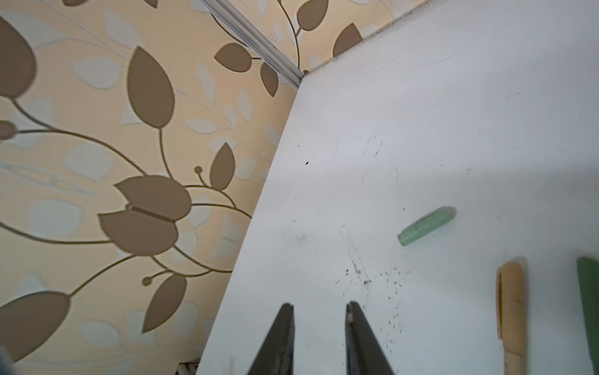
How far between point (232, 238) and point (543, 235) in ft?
1.846

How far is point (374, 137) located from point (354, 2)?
0.292m

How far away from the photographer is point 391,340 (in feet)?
0.757

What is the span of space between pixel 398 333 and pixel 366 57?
441 mm

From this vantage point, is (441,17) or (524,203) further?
(441,17)

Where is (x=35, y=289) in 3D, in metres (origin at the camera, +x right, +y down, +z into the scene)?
(-0.415, 0.149, 0.408)

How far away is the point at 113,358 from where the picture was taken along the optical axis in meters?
0.469

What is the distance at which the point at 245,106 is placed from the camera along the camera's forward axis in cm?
62.5

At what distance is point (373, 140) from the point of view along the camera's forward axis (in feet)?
1.165

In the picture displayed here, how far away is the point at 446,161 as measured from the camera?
256 mm

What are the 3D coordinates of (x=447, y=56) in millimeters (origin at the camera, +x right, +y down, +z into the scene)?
(205, -168, 310)

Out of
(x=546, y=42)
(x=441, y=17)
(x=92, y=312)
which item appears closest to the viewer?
(x=546, y=42)

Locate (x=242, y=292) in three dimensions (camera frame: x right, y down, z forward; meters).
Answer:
(-0.106, 0.186, 0.464)

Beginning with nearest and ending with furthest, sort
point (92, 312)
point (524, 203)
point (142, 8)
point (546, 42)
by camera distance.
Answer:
point (524, 203), point (546, 42), point (92, 312), point (142, 8)

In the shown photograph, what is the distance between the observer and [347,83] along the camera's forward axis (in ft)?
1.559

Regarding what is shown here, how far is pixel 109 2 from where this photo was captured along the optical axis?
462 mm

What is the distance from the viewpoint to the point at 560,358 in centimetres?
14.7

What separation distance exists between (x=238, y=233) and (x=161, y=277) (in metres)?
0.177

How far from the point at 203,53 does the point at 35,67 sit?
0.910 ft

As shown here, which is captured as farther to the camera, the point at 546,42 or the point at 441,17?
the point at 441,17

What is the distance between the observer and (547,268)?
0.166 meters

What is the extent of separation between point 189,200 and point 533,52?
59.9 cm

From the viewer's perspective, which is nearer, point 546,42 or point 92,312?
point 546,42
